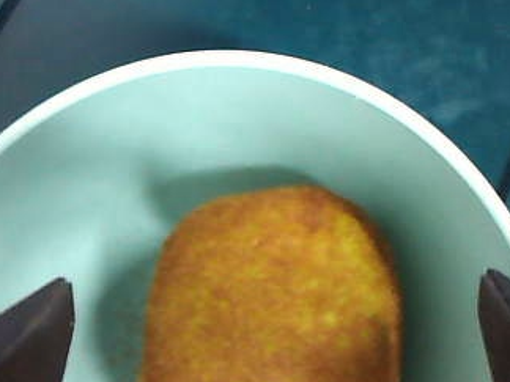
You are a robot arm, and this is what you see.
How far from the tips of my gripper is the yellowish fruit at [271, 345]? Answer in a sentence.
The yellowish fruit at [271, 345] is 2.4 centimetres away.
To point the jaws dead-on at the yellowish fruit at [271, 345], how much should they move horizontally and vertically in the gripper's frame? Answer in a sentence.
It's 0.3 centimetres to the left and 2.0 centimetres down in the gripper's frame.
